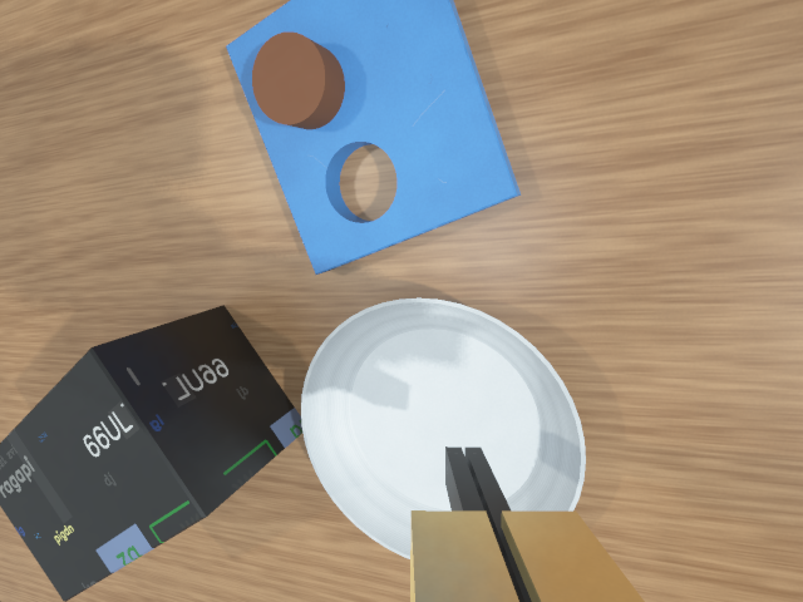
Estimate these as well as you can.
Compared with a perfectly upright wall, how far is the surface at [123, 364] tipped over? 0°
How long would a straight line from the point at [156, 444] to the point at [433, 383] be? 3.6 inches
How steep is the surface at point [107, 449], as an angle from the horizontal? 0°
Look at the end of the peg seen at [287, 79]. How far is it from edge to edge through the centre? 1.0 inches
